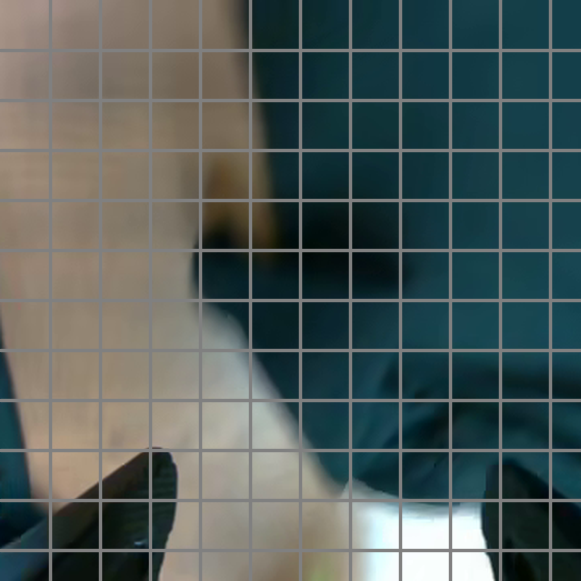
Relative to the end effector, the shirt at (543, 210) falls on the right.
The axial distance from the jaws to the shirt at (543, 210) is 14.0 cm.
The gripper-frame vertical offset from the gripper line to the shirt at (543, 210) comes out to 0.7 cm up.
